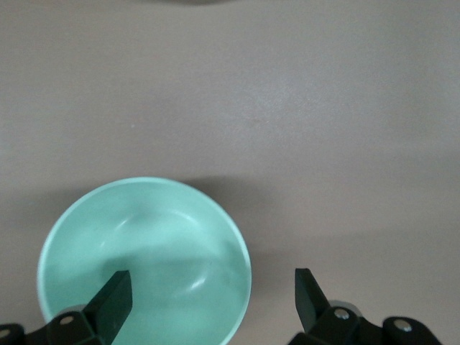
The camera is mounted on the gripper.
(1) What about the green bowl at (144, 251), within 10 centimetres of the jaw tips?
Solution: yes
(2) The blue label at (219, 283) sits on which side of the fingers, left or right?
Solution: No blue label in view, so I can't say.
